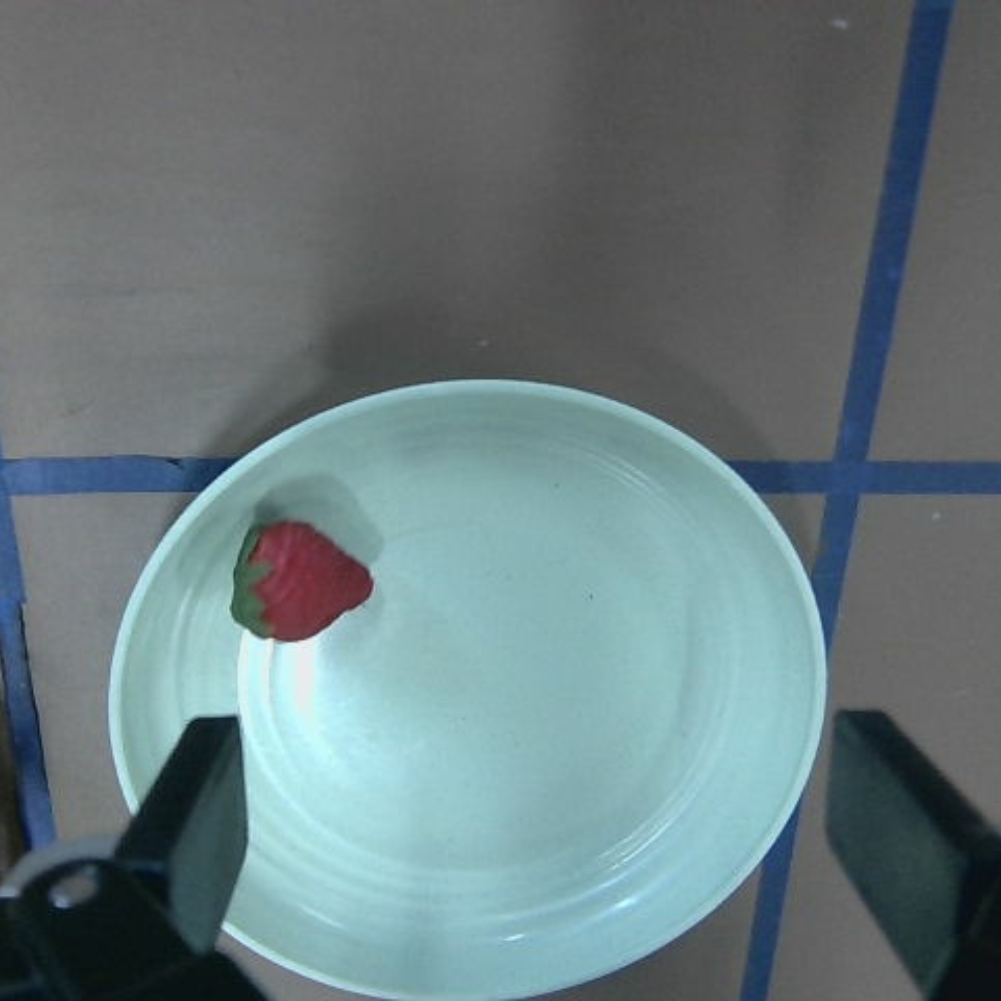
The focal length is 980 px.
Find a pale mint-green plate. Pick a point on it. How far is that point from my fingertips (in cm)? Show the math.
Where the fingertips would meet: at (535, 733), depth ≈ 15.9 cm
Pale mint-green plate: at (534, 755), depth ≈ 29.6 cm
Forward = object depth - fingertip depth = 29.6 - 15.9 = 13.7 cm
Right of the fingertips ≈ 1.0 cm
Down from the fingertips ≈ 4.0 cm
Straight-line distance = √(forward² + right² + down²) = √(13.7² + 1.0² + 4.0²) = 14.3 cm
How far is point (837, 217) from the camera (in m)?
0.25
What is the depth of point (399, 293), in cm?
25.1
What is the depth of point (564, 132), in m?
0.24
